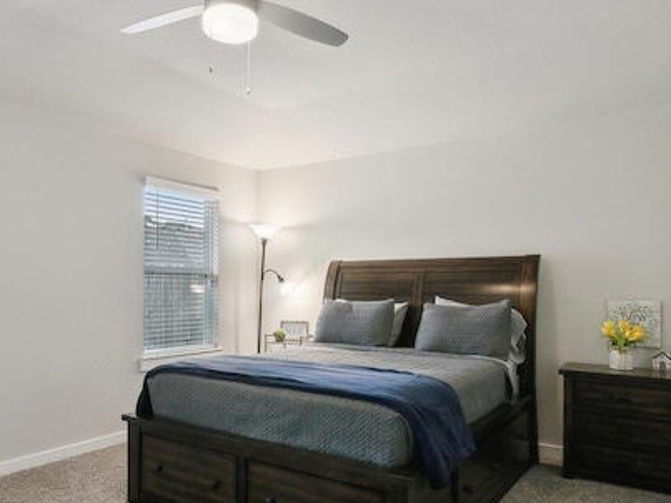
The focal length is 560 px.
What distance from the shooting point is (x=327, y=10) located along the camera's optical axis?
298cm

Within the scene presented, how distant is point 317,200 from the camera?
17.7 feet

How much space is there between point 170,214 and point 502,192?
2.73 metres

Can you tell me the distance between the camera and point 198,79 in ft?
12.8

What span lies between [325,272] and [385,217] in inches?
30.7

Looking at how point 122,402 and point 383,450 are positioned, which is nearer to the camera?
point 383,450

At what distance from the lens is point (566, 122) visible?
14.1 feet

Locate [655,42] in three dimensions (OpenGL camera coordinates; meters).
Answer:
(1.76, 1.16, -3.39)

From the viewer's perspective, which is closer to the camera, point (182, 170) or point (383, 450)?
point (383, 450)

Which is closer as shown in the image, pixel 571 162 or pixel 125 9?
pixel 125 9

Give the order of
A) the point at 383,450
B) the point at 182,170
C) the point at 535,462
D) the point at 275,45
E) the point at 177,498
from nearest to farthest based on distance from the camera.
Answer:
the point at 383,450, the point at 177,498, the point at 275,45, the point at 535,462, the point at 182,170

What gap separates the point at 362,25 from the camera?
10.4 feet

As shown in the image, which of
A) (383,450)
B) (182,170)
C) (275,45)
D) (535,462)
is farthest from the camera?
(182,170)

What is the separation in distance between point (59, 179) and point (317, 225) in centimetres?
237

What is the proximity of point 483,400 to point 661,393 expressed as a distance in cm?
112

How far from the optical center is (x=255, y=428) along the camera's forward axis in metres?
2.67

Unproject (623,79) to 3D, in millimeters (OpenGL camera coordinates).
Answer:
(1775, 1068, -3758)

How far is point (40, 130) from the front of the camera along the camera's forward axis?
12.4ft

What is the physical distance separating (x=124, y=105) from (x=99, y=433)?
97.6 inches

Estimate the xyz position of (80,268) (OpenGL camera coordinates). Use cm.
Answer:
(-191, -13, -401)

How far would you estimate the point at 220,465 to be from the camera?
2.73m

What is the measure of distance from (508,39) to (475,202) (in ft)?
4.90

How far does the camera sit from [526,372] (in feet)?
13.4
